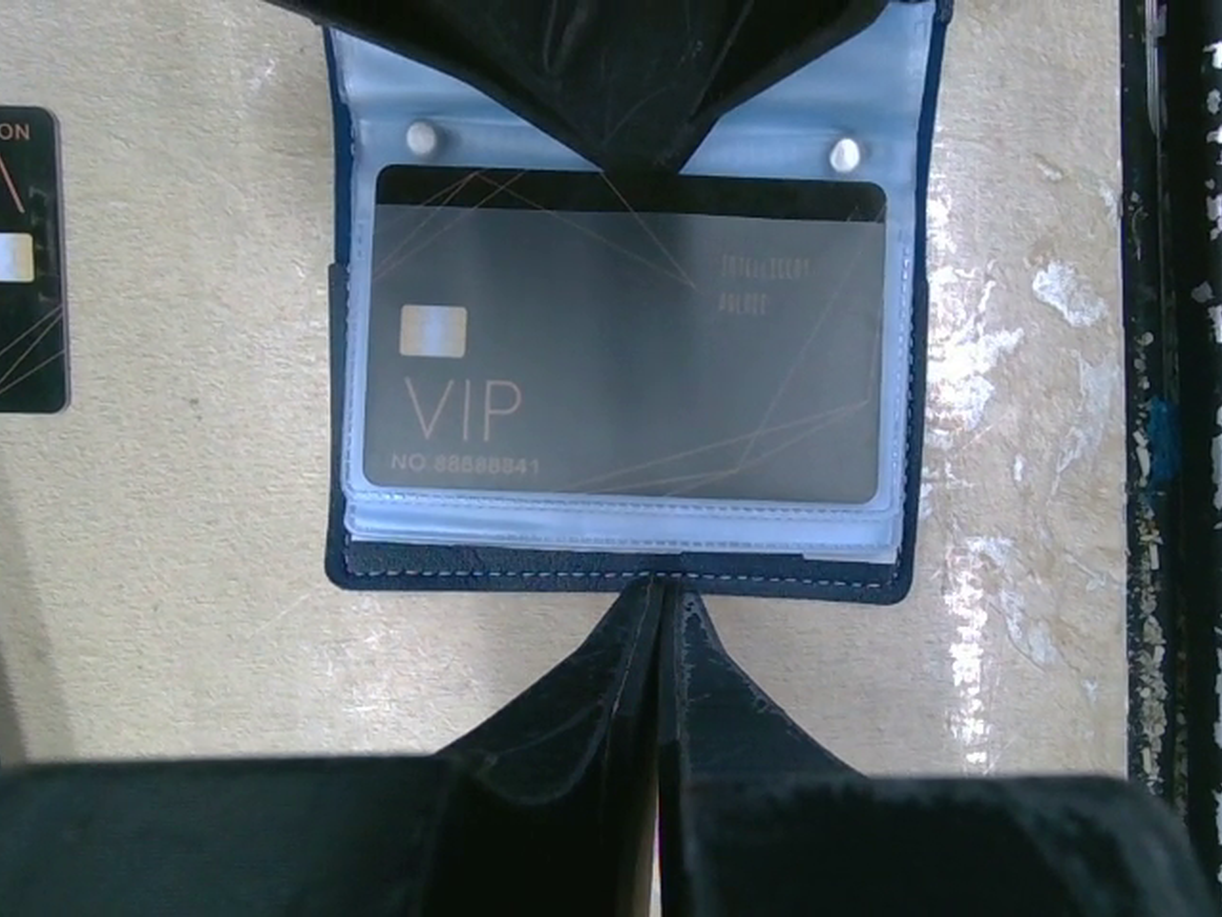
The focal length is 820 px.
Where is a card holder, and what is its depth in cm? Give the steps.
Position in the image: (730, 243)
Endpoints: (331, 302), (927, 302)
Apparent size = 927 - 331 = 596 px
Physical size ≈ 10.5 cm
Distance from the camera = focal length · physical size / apparent size = 820 · 10.5 / 596 = 14.4 cm
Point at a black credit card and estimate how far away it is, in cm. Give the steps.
Position in the image: (629, 325)
Endpoints: (371, 325), (883, 344)
Apparent size = √((883 - 371)² + (344 - 325)²) = 512 px
Physical size ≈ 8.6 cm
Distance from the camera = focal length · physical size / apparent size = 820 · 8.6 / 512 = 13.8 cm
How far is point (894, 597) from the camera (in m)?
0.150
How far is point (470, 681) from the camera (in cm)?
15.3
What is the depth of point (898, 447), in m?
0.142
